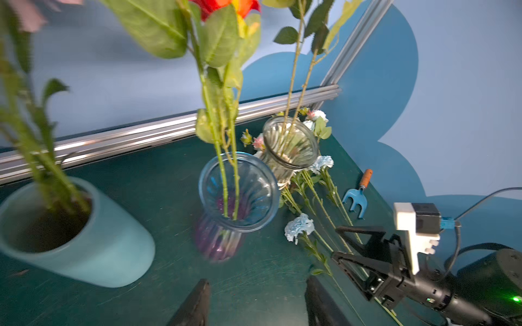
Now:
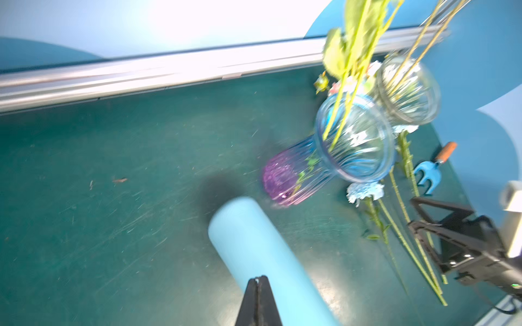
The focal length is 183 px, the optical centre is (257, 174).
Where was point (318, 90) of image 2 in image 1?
[245, 144]
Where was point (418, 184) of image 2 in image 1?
[350, 210]
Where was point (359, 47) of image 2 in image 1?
[223, 120]
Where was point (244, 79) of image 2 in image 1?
[173, 144]
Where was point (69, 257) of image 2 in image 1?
out of view
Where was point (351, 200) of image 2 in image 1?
[290, 239]
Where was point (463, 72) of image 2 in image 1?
[356, 115]
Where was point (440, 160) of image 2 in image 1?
[363, 186]
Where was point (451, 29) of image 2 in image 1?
[341, 87]
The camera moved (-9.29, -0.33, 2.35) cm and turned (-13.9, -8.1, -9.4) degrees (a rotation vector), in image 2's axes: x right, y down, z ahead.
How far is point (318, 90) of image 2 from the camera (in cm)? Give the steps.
In image 1: (245, 144)
Lens distortion: small, but non-square pixels can throw off triangulation
Depth: about 47.6 cm
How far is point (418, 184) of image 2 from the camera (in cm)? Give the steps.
In image 1: (350, 210)
Lens distortion: small
Without the rotation = (350, 210) rotated by (13.9, 8.1, 9.4) degrees = (378, 184)
Parallax in x = 378 - 418 = -40 px
Pixels from centre = 378 - 257 = 121 px
Depth = (focal length * move right - pixels from centre * move ahead) / parallax = (183 * (-9.29) - 121 * 2.35) / (-40) = (-1700.07 - 284.35) / (-40) = -1984.42 / (-40) = 49.6 cm
